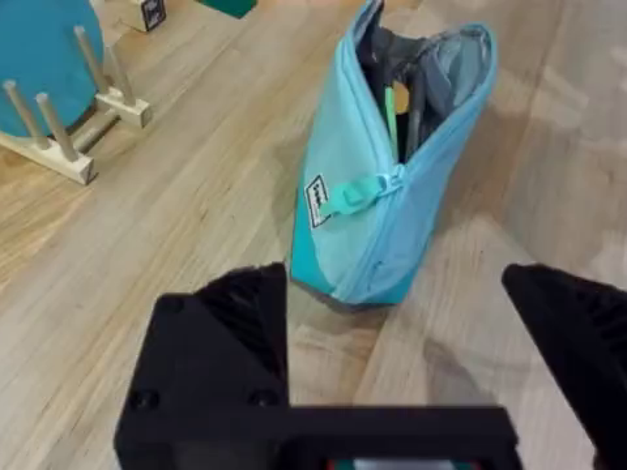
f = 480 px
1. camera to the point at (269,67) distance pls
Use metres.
0.429 m
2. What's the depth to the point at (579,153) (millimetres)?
406 mm
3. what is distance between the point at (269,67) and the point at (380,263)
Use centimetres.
24.5 cm
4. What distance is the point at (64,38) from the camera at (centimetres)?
33.0 cm
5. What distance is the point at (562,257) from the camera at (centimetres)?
34.9 cm
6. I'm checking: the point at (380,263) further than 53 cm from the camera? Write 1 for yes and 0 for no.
0
